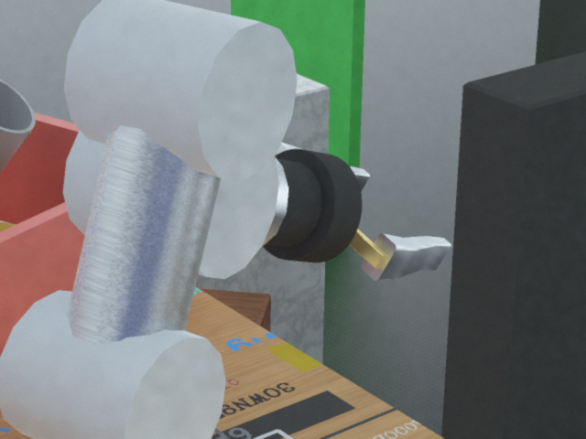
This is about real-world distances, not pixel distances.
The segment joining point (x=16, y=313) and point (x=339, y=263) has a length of 2.44 m.
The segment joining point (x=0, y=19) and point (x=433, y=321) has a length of 2.49 m.
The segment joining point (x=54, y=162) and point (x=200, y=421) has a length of 0.43 m.
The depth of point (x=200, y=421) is 0.91 m.
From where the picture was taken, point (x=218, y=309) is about 1.23 m away.
